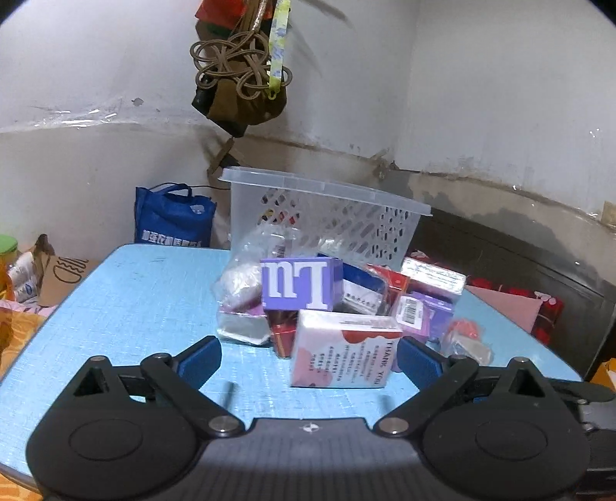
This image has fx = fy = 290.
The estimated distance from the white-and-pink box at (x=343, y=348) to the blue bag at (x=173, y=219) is 76.0 centimetres.
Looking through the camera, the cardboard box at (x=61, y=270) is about 67.6 centimetres away.
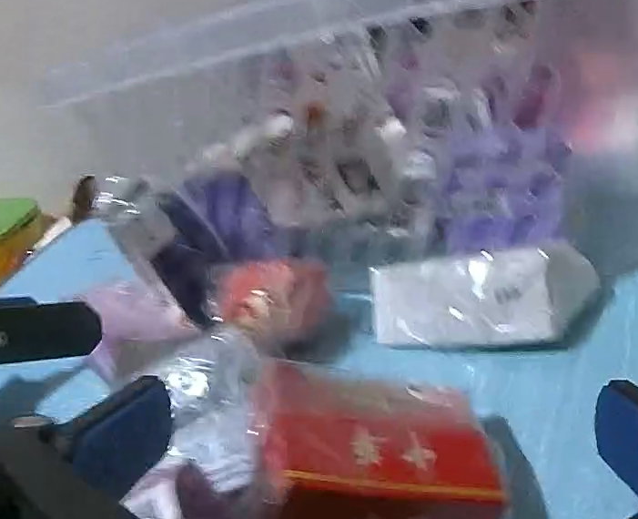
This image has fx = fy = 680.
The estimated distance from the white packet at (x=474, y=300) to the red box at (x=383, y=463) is 10.7 centimetres.
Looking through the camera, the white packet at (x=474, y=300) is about 22.3 centimetres away.
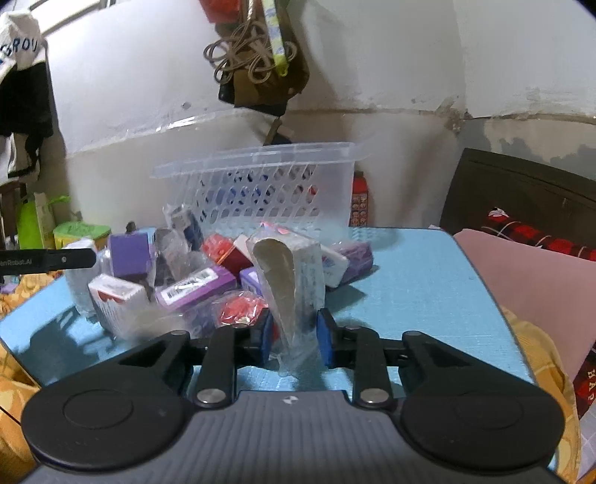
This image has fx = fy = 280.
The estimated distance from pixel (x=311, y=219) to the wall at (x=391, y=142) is 91.0 centimetres.
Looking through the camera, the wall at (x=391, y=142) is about 103.8 centimetres away.
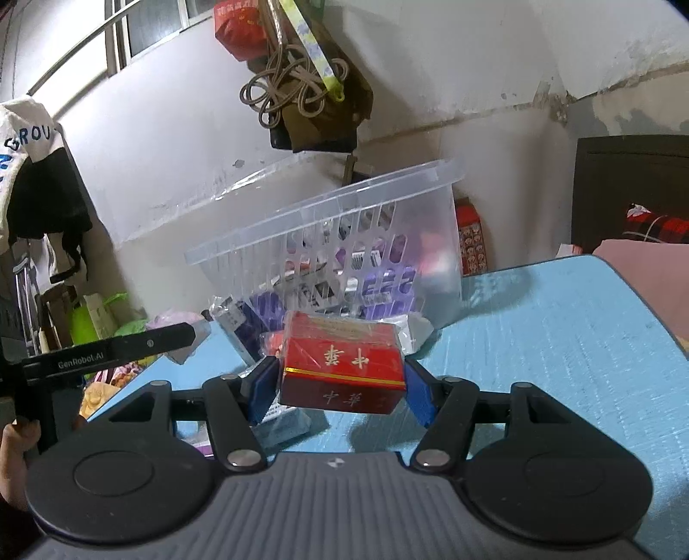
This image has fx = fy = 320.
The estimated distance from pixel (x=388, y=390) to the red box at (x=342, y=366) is 1.9 centimetres.
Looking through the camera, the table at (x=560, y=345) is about 18.1 centimetres away.
